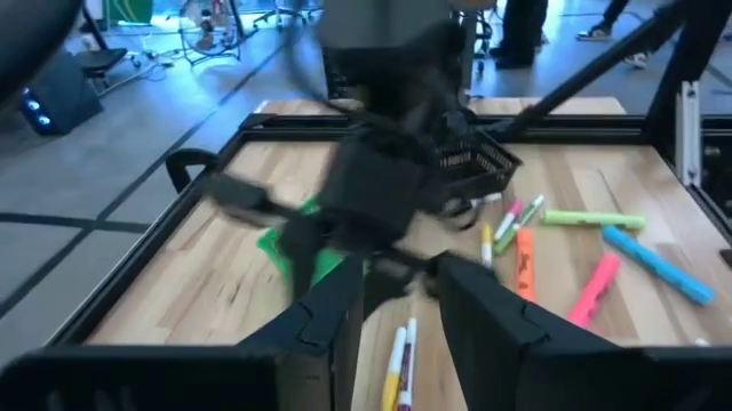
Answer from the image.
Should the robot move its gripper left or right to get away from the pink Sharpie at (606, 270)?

left

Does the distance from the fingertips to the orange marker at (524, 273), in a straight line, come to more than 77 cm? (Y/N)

N

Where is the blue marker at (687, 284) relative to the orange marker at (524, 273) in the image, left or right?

right

